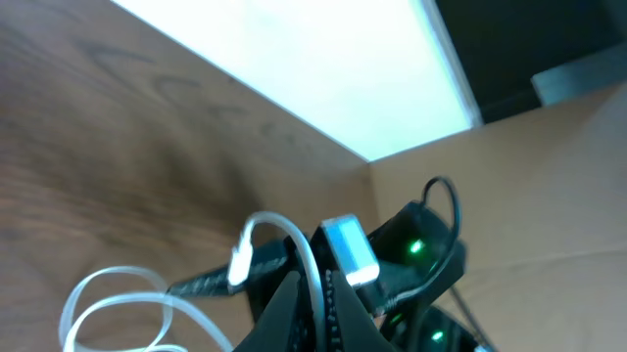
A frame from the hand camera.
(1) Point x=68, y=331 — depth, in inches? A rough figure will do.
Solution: Its depth is about 12 in.
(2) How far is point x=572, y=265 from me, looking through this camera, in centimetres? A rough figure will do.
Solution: Maybe 78 cm.
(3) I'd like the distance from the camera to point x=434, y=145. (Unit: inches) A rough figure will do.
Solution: Point x=434, y=145 sits about 41 in away.
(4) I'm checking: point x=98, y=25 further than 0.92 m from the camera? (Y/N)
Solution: N
